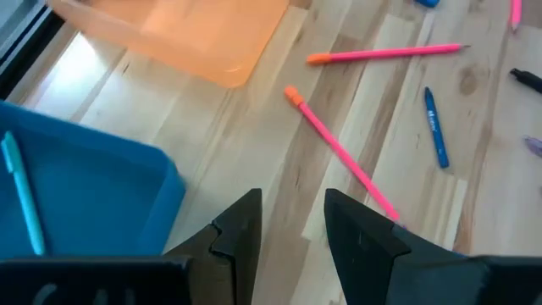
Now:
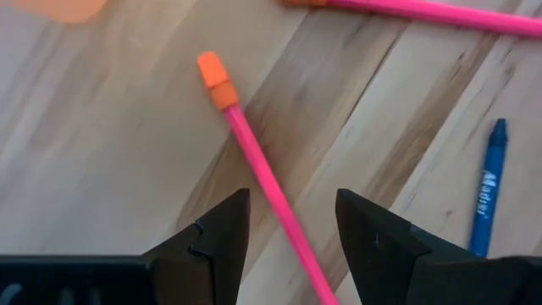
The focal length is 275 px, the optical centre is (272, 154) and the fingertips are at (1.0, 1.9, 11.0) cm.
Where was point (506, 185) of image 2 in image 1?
[441, 117]
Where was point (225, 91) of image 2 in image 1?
[298, 97]
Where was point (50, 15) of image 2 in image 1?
[227, 85]
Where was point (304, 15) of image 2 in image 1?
[322, 67]
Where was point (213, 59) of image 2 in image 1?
[290, 87]
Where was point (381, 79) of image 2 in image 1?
[363, 83]
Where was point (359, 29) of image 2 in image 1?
[346, 68]
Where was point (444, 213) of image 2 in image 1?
[416, 135]
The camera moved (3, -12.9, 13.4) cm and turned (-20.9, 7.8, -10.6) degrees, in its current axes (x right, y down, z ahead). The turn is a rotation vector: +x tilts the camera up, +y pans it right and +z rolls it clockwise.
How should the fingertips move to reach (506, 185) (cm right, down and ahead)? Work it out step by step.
Match in image 1: (441, 117)
Lens distortion: small
Corrected for the turn = (441, 117) rotated by (20.9, -7.8, 10.6) degrees = (420, 43)
Parallax in y = 43 − 185 = -142 px
Pixels from centre = 43 − 154 = -111 px
Depth = (focal length × move down − pixels from centre × move ahead) ÷ parallax = (275 × (-12.9) − (-111) × 13.4) ÷ (-142) = (-3547.5 − (-1487.4)) ÷ (-142) = -2060.1 ÷ (-142) = 14.5 cm
Right of the camera ≈ 12.5 cm
Down from the camera ≈ 1.7 cm
From the fingertips = (right, down, depth) − fingertips = (12.5, 1.7, 14.5) − (1.0, 1.9, 11.0) = (11.5, -0.2, 3.5) cm
Would the fingertips close on that exact spot? no
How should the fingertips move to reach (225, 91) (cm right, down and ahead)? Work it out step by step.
Match in image 1: (298, 97)
Lens distortion: small
Corrected for the turn = (298, 97) rotated by (20.9, -7.8, 10.6) degrees = (283, -17)
Parallax in y = -17 − 91 = -108 px
Pixels from centre = -17 − 154 = -171 px
Depth = (focal length × move down − pixels from centre × move ahead) ÷ parallax = (275 × (-12.9) − (-171) × 13.4) ÷ (-108) = (-3547.5 − (-2291.4)) ÷ (-108) = -1256.1 ÷ (-108) = 11.6 cm
Right of the camera = (x − centre x) × depth ÷ focal length = (225 − 272) × 11.6 ÷ 275 = -2.0 cm
Down from the camera = (y − centre y) × depth ÷ focal length = (91 − 154) × 11.6 ÷ 275 = -2.7 cm
From the fingertips = (right, down, depth) − fingertips = (-2.0, -2.7, 11.6) − (1.0, 1.9, 11.0) = (-3.0, -4.6, 0.6) cm
Would the fingertips close on that exact spot? no
